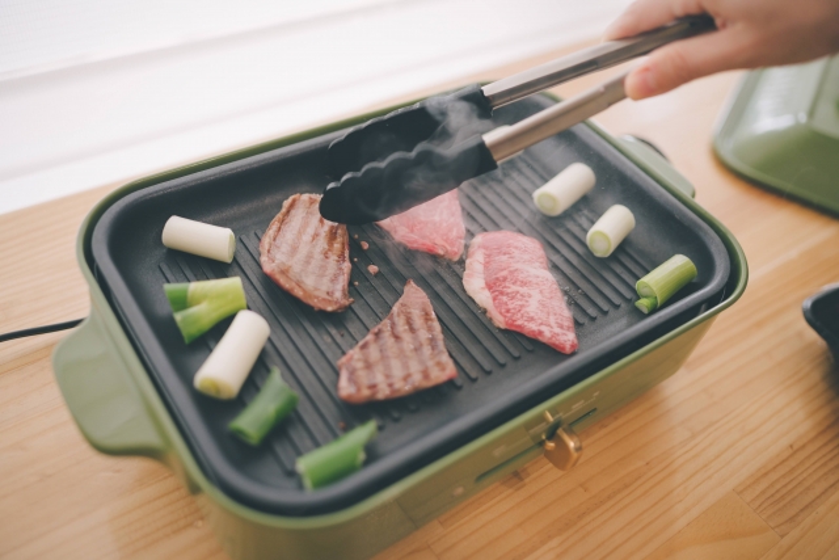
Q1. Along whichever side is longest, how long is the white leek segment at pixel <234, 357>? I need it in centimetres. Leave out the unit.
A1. 4.4

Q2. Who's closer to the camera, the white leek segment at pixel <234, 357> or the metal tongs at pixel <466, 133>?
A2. white leek segment

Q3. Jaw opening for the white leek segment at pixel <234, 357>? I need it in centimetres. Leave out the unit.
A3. 1.9

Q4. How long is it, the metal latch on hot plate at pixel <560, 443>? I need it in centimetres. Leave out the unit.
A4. 3.0

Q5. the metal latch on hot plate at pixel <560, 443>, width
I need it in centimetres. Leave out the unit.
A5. 1.8

